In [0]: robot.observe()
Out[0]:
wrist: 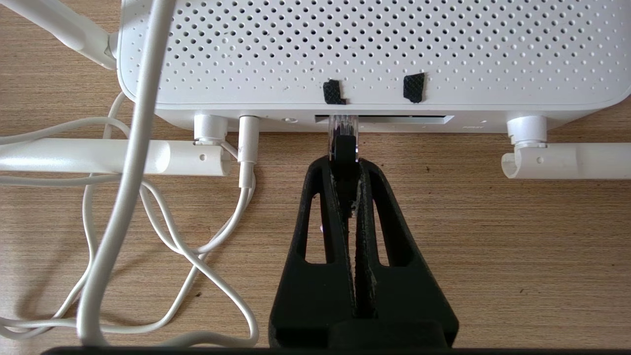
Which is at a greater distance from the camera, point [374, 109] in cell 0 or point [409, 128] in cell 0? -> point [409, 128] in cell 0
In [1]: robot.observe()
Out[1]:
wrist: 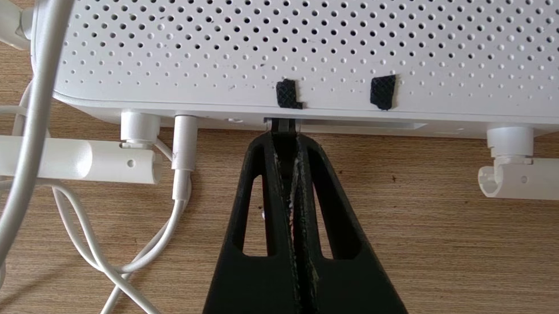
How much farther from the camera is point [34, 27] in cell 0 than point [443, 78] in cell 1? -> 1.8 in
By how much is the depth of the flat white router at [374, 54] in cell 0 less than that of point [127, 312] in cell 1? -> 0.9 in
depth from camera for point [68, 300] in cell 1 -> 5.6 in
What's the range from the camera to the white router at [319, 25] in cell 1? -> 4.7 in
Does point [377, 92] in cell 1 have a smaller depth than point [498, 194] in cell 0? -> yes
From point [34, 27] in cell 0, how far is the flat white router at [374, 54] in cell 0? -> 7.2 in
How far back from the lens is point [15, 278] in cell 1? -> 5.6 in
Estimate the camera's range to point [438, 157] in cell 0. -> 5.9 in
